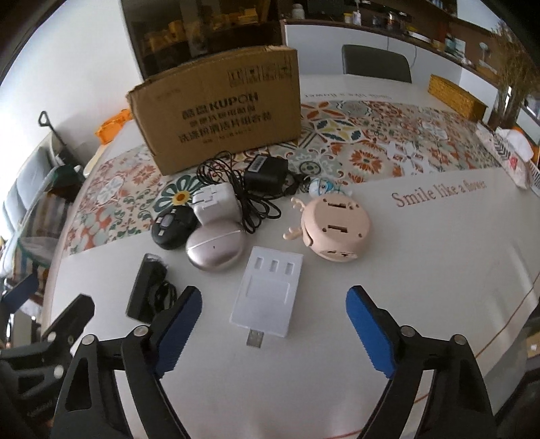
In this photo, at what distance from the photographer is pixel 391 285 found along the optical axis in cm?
17.4

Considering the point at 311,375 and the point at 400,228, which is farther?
the point at 400,228

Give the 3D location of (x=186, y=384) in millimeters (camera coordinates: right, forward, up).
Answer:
(-78, 139, -136)

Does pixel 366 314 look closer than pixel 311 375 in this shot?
Yes

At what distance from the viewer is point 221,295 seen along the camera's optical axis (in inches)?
7.33

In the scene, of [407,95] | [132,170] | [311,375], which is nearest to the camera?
[311,375]

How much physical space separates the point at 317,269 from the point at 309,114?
1.087ft

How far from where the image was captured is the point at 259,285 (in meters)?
0.173

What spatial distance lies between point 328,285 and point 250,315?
0.248 ft

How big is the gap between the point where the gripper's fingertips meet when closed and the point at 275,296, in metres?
0.041

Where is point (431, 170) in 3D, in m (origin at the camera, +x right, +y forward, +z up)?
(0.263, 0.260, 0.103)

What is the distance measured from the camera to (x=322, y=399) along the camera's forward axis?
12.6 centimetres

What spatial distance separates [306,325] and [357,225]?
0.099m

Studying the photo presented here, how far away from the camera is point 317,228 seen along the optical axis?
0.175 m

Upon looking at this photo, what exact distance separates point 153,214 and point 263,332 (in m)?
0.217

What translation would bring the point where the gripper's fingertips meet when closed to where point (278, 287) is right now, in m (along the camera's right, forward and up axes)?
(0.004, 0.041, -0.009)

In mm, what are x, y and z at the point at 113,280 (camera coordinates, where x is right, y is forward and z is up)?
(-204, 203, -61)

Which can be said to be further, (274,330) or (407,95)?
(407,95)

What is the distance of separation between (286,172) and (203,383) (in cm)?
24.6

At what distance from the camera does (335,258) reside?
178 millimetres

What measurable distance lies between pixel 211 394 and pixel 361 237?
19.2cm

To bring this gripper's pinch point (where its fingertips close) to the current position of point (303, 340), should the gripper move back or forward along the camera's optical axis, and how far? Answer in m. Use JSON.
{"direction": "forward", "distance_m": 0.028}

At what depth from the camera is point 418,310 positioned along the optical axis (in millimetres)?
156

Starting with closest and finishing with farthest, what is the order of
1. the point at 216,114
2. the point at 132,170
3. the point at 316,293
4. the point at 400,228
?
1. the point at 316,293
2. the point at 400,228
3. the point at 216,114
4. the point at 132,170

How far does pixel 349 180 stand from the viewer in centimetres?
25.5

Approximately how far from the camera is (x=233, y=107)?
0.236 metres

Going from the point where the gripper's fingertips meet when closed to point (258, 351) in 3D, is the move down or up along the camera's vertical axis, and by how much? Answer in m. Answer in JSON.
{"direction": "down", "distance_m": 0.064}
